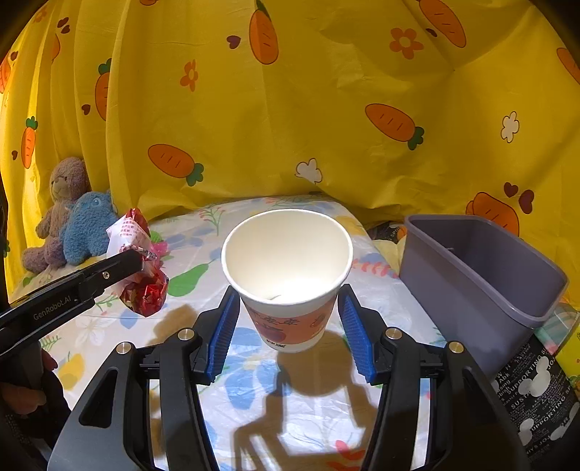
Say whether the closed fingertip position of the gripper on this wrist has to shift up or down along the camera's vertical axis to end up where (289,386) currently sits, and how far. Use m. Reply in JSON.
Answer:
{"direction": "down", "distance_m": 0.100}

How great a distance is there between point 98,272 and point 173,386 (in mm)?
107

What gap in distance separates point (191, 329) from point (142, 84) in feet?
1.968

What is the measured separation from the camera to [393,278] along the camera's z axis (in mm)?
281

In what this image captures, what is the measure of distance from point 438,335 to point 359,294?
0.115 metres

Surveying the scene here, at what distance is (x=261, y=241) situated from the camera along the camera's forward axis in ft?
0.452

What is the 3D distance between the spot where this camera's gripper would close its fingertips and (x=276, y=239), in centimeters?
3.8

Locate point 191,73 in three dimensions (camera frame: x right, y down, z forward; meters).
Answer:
(-0.230, -0.388, 0.385)

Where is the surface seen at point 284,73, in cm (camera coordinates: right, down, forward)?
(-0.8, -31.8, 34.7)

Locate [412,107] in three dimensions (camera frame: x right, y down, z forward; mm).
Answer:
(301, -317, 413)

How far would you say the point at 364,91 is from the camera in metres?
0.422

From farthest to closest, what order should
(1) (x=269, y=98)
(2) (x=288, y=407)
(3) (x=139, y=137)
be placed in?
(3) (x=139, y=137)
(1) (x=269, y=98)
(2) (x=288, y=407)

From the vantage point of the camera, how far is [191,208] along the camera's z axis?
0.553m

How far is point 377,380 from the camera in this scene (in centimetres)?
6.2

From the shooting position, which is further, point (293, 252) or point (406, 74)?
point (406, 74)

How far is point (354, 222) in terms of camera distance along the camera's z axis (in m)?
0.422

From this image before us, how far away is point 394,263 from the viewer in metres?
0.410

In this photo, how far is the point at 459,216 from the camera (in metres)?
0.299

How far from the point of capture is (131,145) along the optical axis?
40.1 centimetres

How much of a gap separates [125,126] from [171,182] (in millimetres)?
206

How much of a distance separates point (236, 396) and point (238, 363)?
0.038m

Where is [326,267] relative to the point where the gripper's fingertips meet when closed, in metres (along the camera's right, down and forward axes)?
(0.022, -0.018, 0.005)

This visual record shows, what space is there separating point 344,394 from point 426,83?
0.625 m

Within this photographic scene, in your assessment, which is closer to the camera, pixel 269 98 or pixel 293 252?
pixel 293 252

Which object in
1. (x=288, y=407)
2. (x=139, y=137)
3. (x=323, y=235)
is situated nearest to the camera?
(x=323, y=235)

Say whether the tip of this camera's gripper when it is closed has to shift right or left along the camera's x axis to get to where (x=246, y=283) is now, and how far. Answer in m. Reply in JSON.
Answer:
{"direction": "left", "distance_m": 0.026}

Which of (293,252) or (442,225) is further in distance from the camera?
(442,225)
